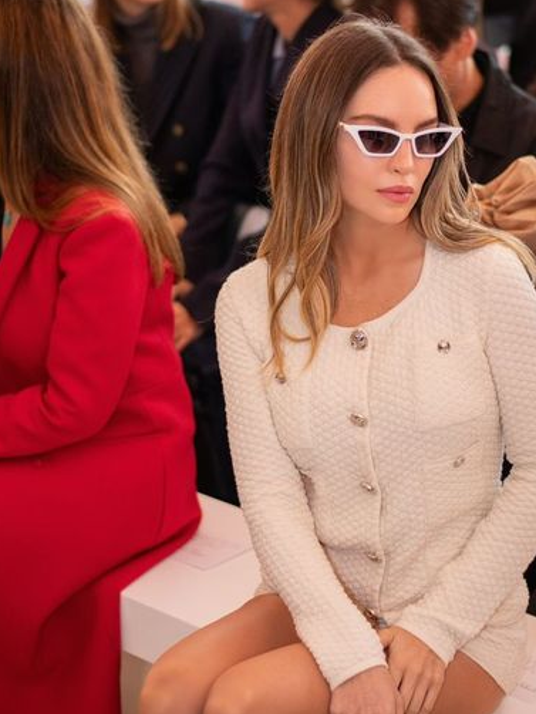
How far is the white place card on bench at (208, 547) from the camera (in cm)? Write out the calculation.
Endpoints: (175, 558), (250, 547)
Physical size ≈ 12.0 cm
Apparent size = sqrt((250 - 175)^2 + (558 - 547)^2) = 76 px
Focal length ≈ 1710 px
Distance = focal length * physical size / apparent size = 1710 * 12.0 / 76 = 270.0 cm
